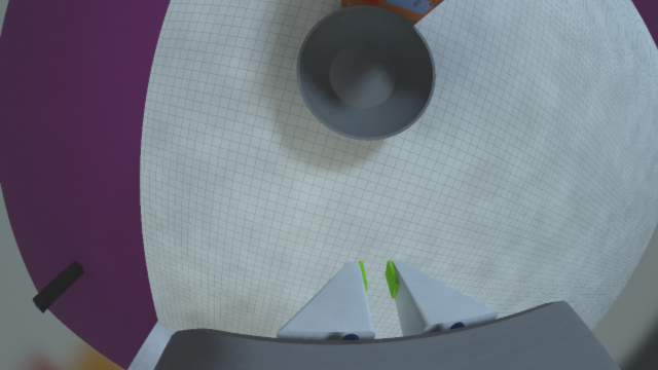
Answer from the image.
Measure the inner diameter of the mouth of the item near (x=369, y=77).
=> ~11.1 cm
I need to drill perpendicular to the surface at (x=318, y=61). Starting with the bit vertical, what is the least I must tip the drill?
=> ~55 deg
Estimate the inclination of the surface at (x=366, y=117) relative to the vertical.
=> ~37 deg
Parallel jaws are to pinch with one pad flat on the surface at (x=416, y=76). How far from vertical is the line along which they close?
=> ~57 deg
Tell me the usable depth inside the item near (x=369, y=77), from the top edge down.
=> ~3.7 cm
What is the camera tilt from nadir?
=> ~19 deg
